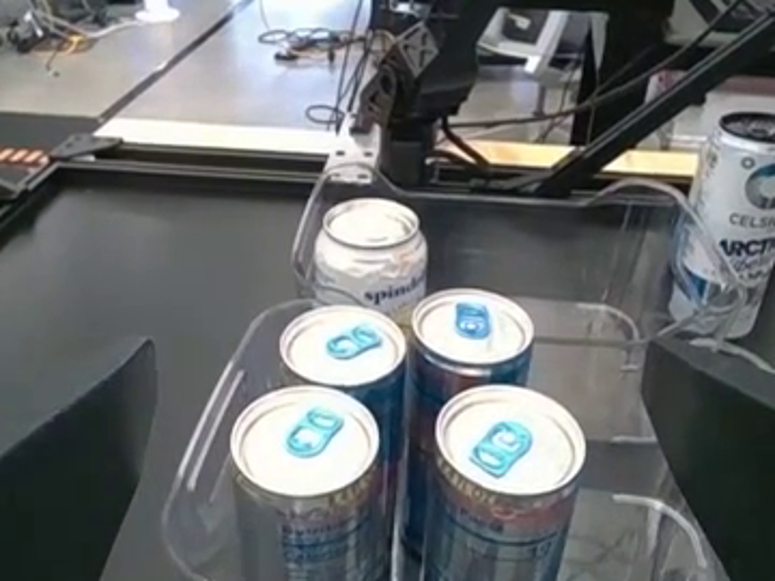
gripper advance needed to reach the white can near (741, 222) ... 34.2 cm.
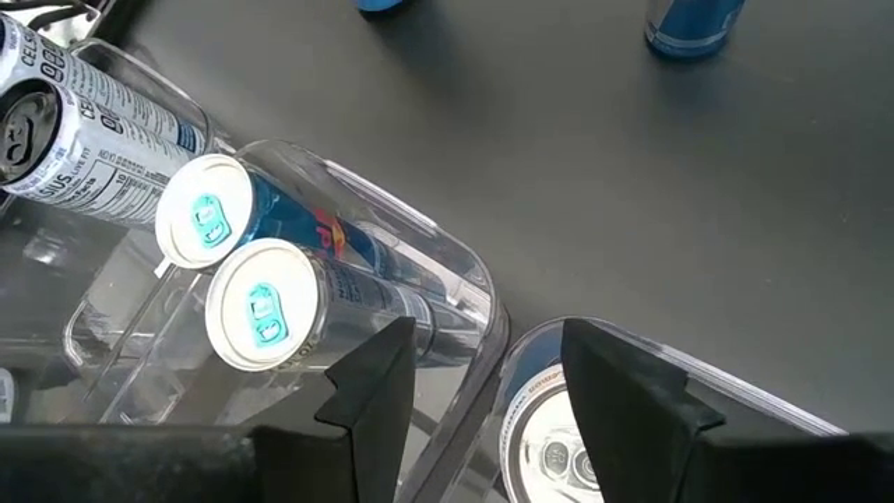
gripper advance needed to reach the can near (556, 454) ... 1.6 cm.
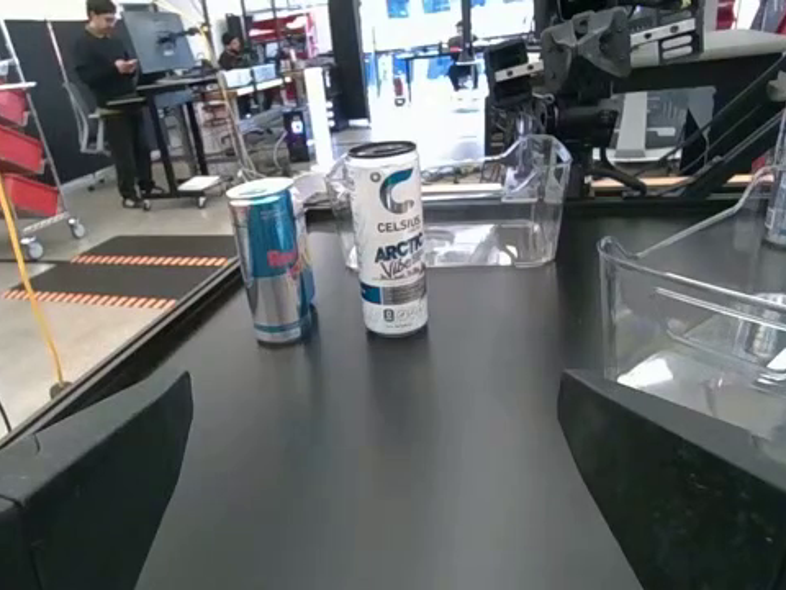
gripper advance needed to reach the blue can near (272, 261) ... 33.3 cm.
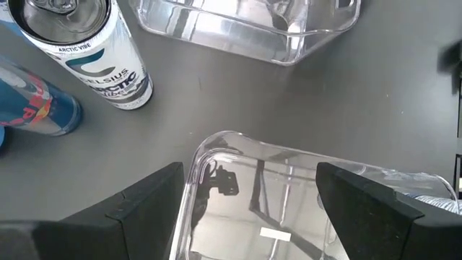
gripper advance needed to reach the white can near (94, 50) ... 6.0 cm.
